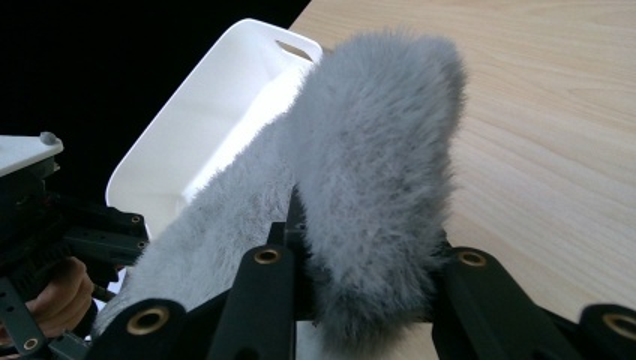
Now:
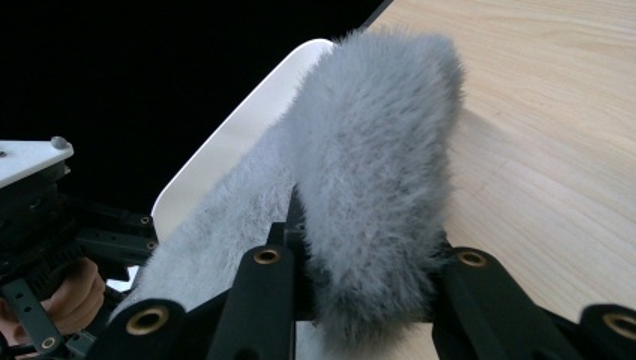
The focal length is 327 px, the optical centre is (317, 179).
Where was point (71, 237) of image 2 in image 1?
moved
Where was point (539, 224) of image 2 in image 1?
hidden
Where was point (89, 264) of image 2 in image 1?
moved
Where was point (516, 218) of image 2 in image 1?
hidden
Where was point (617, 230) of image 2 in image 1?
[482, 133]
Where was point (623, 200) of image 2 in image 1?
[486, 110]
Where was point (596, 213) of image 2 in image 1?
[468, 124]
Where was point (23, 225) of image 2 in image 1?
moved
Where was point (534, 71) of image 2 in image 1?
[424, 27]
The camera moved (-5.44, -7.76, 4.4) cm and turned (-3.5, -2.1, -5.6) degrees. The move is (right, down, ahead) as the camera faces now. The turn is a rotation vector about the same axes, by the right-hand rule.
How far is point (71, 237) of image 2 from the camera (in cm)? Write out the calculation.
Same point in image 1: it moved, so can't triangulate
Depth ≈ 20.1 cm
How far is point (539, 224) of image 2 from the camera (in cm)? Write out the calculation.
Same point in image 1: hidden, so can't triangulate
Depth ≈ 25.1 cm
